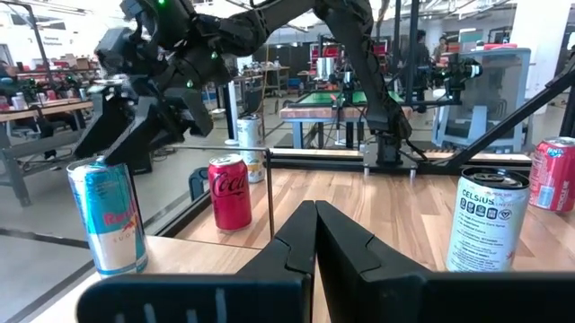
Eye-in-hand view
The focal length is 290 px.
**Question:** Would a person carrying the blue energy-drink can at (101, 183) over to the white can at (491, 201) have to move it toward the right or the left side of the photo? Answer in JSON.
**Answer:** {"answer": "right"}

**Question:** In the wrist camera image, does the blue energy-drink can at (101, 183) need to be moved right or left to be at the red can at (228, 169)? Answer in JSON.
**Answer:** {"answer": "right"}

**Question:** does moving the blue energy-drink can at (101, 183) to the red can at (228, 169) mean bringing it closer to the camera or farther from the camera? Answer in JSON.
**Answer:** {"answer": "farther"}

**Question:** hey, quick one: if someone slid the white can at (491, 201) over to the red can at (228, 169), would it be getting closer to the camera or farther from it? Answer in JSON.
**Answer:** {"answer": "farther"}

